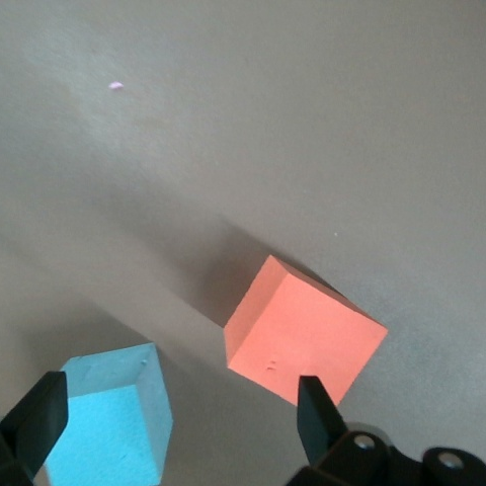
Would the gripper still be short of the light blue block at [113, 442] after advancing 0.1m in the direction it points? no
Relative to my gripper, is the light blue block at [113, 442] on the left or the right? left
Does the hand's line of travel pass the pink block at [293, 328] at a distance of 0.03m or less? no
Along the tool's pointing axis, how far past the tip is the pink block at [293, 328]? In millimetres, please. 37mm
